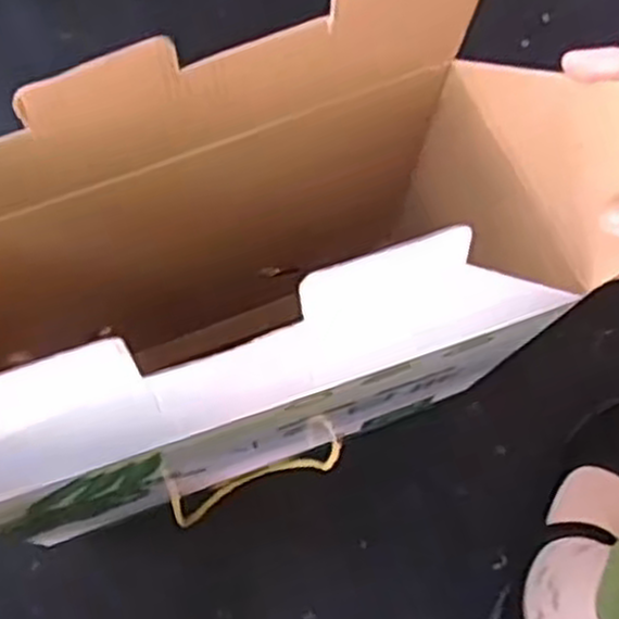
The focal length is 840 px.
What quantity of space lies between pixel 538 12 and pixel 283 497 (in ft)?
1.718

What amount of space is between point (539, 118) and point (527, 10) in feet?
1.654

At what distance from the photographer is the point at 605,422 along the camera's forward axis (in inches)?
30.63

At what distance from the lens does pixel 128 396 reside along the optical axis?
34.0cm

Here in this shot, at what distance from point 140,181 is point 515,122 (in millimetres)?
200

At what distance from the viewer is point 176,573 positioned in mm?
724

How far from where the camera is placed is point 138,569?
28.49 inches

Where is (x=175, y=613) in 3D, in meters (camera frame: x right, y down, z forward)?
(-0.119, 0.269, 0.719)

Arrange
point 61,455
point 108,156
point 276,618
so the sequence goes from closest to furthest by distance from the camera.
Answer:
point 61,455 → point 108,156 → point 276,618

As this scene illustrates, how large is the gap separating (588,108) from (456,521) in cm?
43.4

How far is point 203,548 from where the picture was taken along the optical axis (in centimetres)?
72.8

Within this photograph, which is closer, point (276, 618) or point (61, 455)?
point (61, 455)

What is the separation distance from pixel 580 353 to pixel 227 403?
1.610 feet

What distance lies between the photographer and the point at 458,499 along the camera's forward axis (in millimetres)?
737

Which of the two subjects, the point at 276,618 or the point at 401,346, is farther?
the point at 276,618

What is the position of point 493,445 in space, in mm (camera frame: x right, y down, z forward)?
(163, 123, 768)

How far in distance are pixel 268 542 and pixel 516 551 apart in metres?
0.213

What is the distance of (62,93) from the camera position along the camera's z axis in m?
0.351

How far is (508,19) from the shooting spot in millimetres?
860

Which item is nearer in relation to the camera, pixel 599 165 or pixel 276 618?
pixel 599 165

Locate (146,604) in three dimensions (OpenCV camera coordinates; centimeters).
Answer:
(-14.5, 26.2, 71.9)

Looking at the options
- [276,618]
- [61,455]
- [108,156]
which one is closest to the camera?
[61,455]

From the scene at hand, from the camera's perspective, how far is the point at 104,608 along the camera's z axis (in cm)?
71.8
